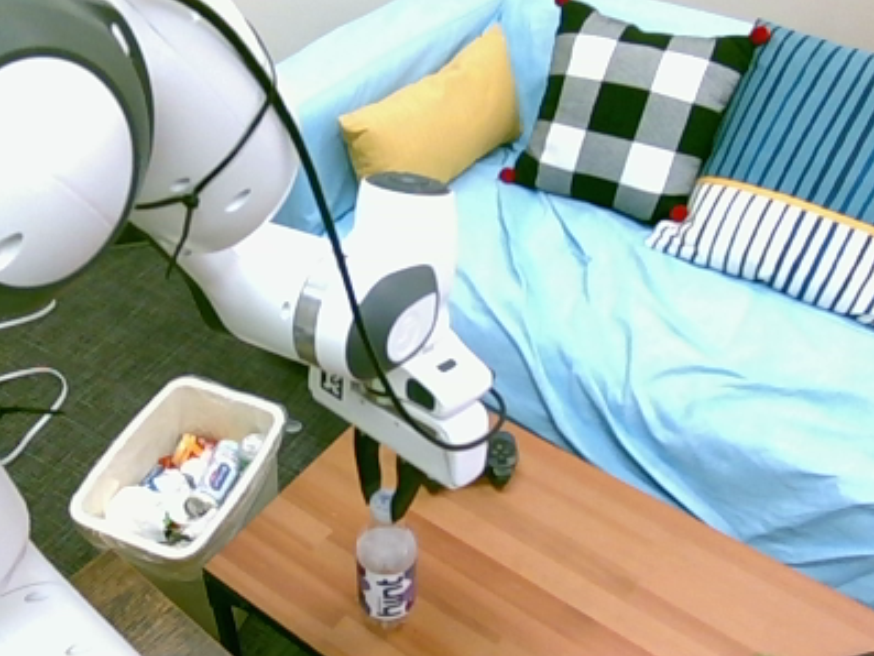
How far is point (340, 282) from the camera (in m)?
0.609
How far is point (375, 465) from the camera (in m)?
0.855
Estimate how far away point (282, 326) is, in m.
0.635
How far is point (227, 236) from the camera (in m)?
0.441
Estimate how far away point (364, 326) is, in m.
0.604
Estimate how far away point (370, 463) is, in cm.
85.1
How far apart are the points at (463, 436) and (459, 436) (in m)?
0.005
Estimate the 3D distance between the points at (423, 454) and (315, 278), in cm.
22.2
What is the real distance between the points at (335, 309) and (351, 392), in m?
0.215
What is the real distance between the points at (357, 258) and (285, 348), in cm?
9.0
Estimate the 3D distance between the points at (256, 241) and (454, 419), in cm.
22.1
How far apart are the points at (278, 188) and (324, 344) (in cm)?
19.9
